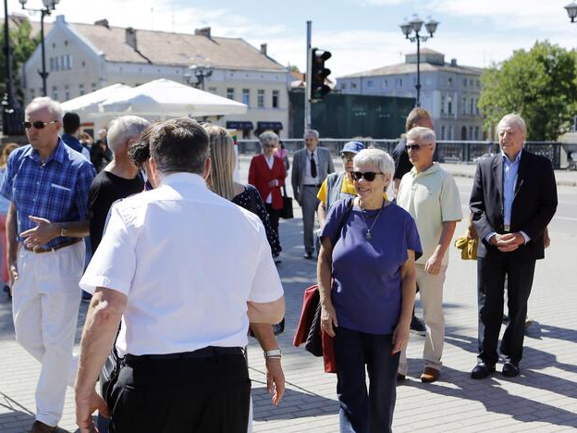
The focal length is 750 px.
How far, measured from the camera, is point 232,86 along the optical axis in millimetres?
75903

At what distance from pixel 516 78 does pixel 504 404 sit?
78.2 metres

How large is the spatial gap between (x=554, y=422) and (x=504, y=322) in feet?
8.51

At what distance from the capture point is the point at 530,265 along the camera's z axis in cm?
584

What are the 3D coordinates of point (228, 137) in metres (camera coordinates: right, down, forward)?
(-0.31, -0.41, 3.87)

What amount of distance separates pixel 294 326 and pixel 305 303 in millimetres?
3185

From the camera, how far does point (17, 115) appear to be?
21.4 m

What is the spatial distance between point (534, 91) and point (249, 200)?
79.5 m

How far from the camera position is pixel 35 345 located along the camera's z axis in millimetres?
4748

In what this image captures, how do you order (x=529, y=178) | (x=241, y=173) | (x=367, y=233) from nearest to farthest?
(x=367, y=233), (x=529, y=178), (x=241, y=173)

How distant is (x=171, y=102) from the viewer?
1095 cm

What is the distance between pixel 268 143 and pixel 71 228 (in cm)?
652

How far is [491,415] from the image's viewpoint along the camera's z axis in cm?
506

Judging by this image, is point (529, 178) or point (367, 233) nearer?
point (367, 233)

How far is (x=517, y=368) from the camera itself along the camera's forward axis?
233 inches

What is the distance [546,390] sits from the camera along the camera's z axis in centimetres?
556

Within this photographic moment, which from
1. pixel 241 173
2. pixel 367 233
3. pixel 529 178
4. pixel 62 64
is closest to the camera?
pixel 367 233

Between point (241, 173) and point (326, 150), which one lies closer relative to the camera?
point (326, 150)

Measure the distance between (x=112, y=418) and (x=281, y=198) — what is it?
8417 mm

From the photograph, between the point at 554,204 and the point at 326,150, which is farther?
the point at 326,150

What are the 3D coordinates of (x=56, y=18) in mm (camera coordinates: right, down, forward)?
(-23495, -20119, 75480)

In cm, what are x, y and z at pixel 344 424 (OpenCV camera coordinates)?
(31, 115, 413)

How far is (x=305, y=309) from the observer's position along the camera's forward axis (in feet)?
14.7
